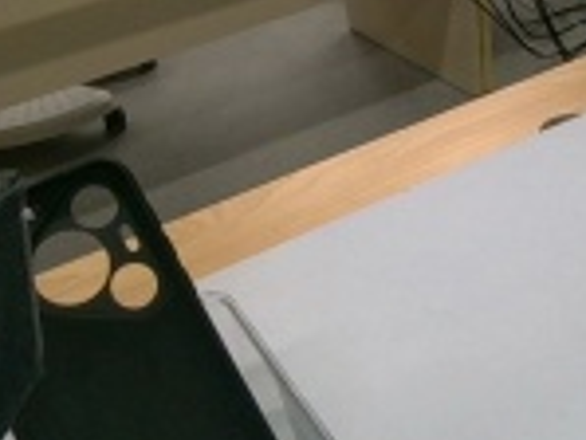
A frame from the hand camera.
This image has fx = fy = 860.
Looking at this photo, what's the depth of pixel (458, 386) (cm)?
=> 37.9 centimeters
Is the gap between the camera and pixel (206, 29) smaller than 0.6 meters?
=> no
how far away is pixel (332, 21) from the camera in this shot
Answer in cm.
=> 236.1 centimeters
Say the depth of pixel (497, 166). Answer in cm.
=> 51.6 centimeters
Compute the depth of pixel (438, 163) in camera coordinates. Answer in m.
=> 0.566 meters
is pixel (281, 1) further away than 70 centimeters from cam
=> yes
